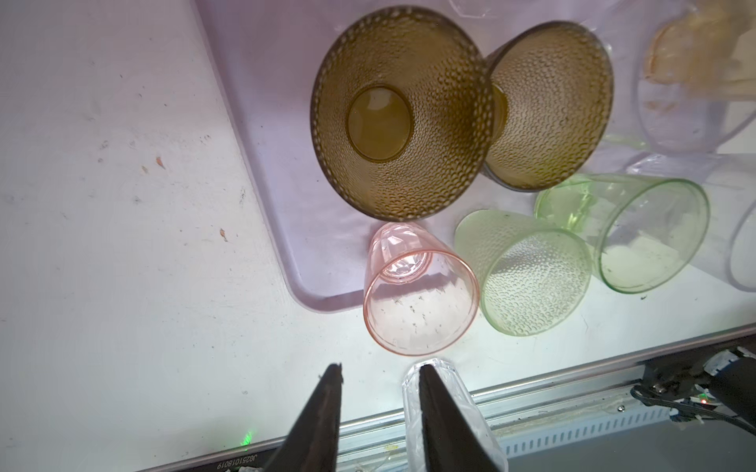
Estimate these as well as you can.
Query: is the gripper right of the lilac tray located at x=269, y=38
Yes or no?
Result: yes
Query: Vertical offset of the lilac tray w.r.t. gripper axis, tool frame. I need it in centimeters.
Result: 11.6 cm up
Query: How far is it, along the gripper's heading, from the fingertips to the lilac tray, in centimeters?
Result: 14.6 cm
